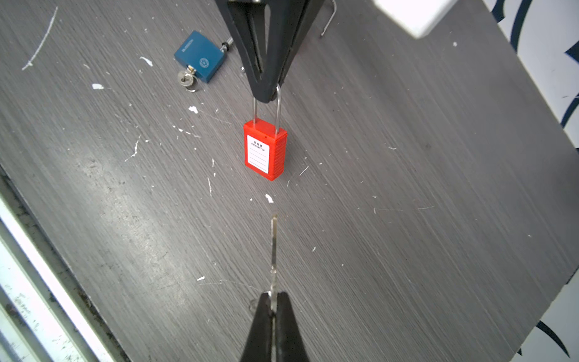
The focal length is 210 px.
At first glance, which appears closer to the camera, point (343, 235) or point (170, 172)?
point (170, 172)

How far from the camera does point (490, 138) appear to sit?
36.3cm

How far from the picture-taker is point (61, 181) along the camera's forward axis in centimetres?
20.4

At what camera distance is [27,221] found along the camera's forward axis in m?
0.195

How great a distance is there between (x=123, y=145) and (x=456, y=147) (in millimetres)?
459

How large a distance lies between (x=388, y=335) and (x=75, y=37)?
19.98 inches

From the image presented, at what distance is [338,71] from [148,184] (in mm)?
283

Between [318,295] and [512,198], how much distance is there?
34.9 cm

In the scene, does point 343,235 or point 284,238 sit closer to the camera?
point 284,238

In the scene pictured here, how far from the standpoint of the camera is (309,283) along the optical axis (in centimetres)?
25.9

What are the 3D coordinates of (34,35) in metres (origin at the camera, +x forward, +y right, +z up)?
(0.212, -0.284, 0.152)

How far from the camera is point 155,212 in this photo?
0.735 feet

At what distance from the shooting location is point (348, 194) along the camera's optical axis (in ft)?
0.939

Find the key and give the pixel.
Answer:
(274, 250)

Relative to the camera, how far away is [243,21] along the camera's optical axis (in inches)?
5.77

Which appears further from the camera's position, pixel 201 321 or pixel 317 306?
pixel 317 306

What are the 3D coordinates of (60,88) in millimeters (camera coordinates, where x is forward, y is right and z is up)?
(213, -253, 96)

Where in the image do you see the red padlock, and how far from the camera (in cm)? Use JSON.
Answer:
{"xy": [264, 152], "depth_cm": 19.2}

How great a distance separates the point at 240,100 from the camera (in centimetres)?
26.3
